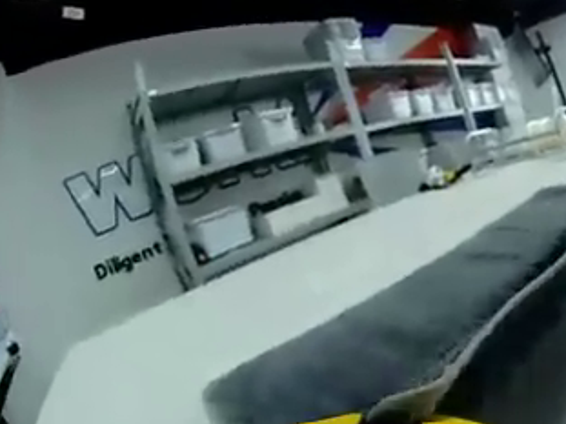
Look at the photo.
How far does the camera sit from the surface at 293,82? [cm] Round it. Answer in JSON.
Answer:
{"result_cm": 311}
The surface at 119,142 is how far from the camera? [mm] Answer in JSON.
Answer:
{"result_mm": 2673}
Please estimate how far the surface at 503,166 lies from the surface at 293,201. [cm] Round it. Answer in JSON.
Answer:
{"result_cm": 203}
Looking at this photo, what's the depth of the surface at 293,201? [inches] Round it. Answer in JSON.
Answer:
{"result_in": 129}
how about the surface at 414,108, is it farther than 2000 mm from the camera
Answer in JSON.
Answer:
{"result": true}
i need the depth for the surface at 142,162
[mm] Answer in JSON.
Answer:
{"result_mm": 2741}
